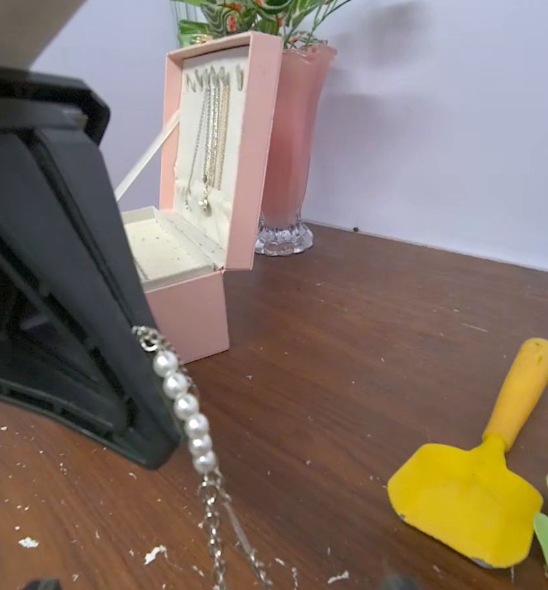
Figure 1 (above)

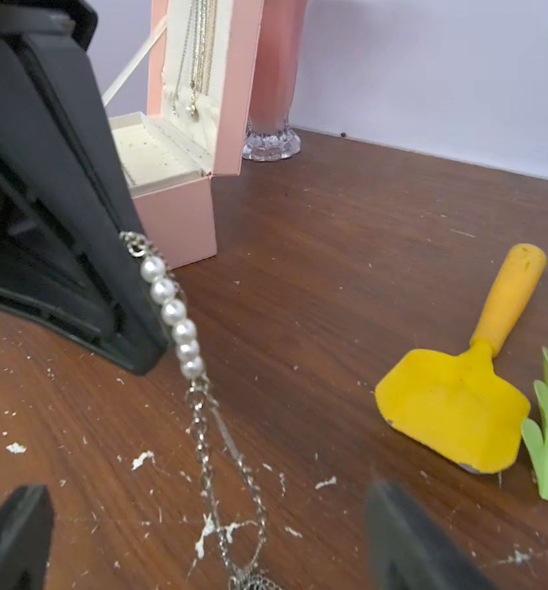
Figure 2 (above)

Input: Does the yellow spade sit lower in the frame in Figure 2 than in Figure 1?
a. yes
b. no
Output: b
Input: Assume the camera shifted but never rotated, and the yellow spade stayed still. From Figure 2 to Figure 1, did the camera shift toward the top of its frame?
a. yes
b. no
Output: a
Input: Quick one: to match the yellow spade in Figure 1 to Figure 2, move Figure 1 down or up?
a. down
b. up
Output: b
